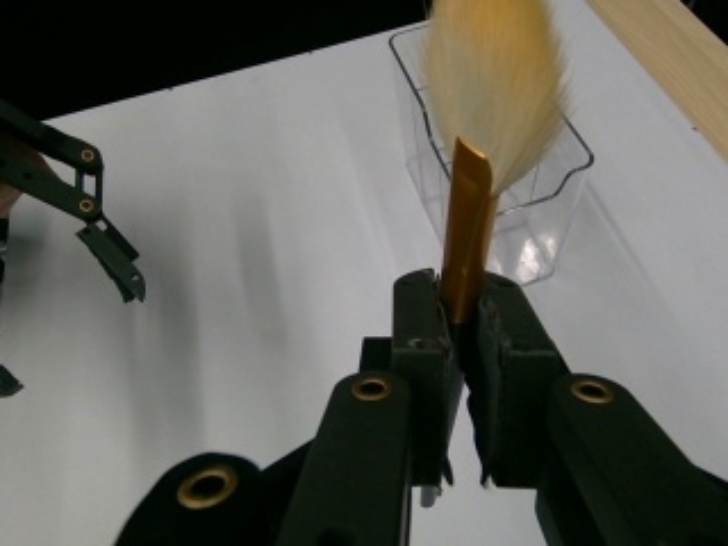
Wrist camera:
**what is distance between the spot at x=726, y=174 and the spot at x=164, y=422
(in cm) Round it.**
39 centimeters.

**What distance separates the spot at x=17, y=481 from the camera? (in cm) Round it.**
29 centimeters.

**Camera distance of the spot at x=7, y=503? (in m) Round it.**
0.28 meters.

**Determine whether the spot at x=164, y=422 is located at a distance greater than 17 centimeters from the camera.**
Yes.

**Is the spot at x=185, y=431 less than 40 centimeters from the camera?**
Yes.

